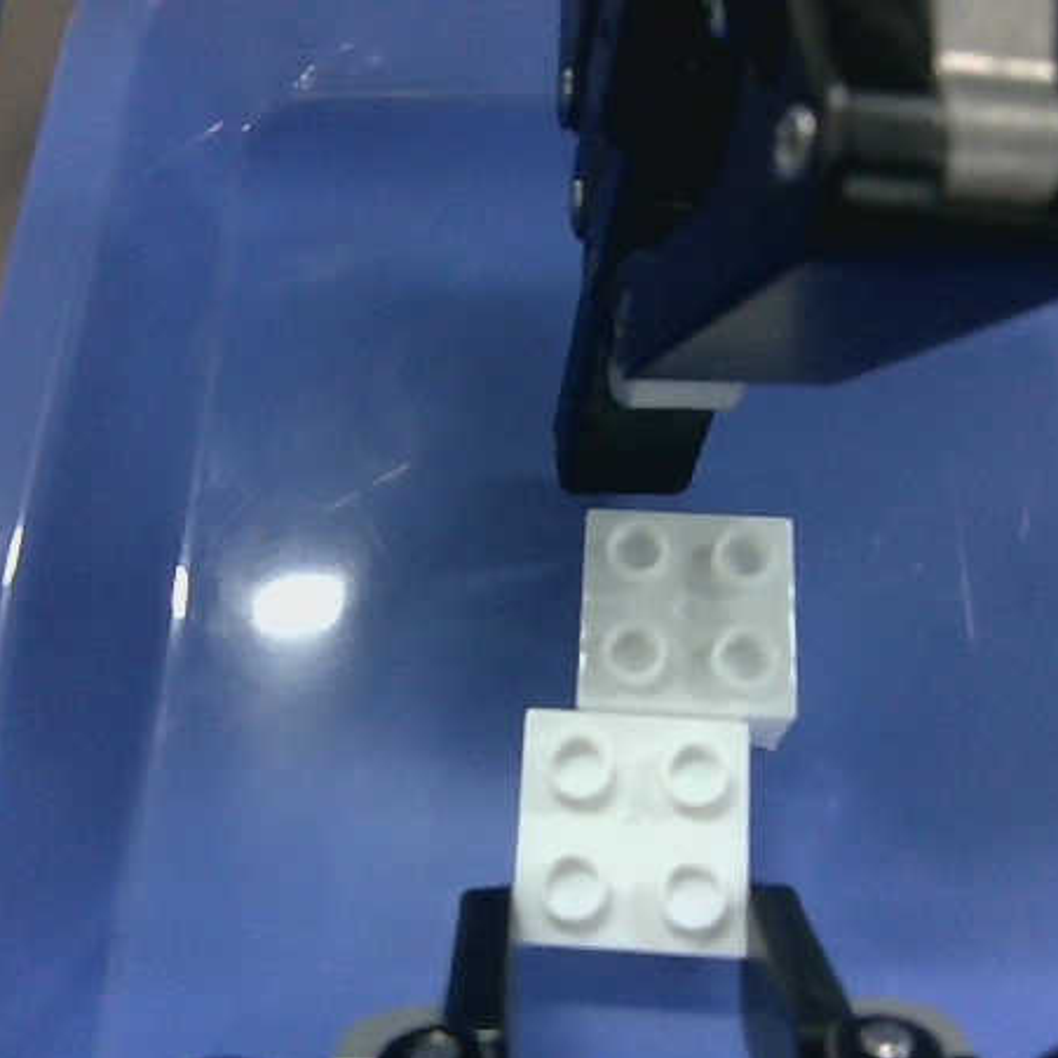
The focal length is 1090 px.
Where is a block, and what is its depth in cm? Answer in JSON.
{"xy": [632, 838], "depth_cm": 15.0}
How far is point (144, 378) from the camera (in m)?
0.190
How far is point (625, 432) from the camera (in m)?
0.166
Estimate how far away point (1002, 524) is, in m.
0.188
